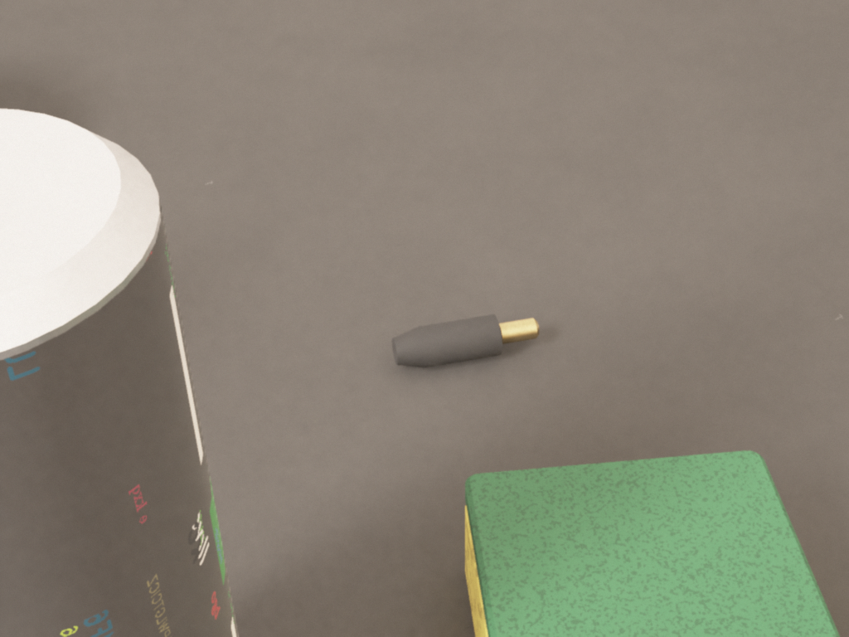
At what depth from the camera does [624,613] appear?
0.231 m

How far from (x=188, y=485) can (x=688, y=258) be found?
0.731 feet

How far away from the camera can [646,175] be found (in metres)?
0.398

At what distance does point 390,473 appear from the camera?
30.0 cm

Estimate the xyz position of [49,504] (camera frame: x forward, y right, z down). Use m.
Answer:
(0.151, -0.044, 0.022)

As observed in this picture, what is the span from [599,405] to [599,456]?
1.8cm

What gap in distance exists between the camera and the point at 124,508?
160 millimetres

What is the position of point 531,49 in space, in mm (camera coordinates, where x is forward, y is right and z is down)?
(465, 39, -98)

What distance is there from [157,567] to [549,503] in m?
0.102

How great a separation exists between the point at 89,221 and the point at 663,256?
0.795ft

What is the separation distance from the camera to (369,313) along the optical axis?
0.347 meters

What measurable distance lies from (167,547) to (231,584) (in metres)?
0.108

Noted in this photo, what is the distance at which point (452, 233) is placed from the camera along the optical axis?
0.376 meters

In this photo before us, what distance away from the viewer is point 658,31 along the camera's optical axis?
47.4cm

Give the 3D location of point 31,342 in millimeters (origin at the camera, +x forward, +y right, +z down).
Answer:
(137, -42, 3)

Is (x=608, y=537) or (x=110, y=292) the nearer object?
(x=110, y=292)

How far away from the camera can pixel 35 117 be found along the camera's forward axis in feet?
0.545

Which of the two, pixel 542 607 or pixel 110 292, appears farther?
pixel 542 607

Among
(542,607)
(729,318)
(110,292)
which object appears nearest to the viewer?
(110,292)

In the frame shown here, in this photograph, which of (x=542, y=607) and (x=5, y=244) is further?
(x=542, y=607)

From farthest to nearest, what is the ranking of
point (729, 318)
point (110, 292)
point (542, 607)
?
1. point (729, 318)
2. point (542, 607)
3. point (110, 292)

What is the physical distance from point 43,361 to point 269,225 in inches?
9.59

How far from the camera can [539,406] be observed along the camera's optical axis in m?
0.317
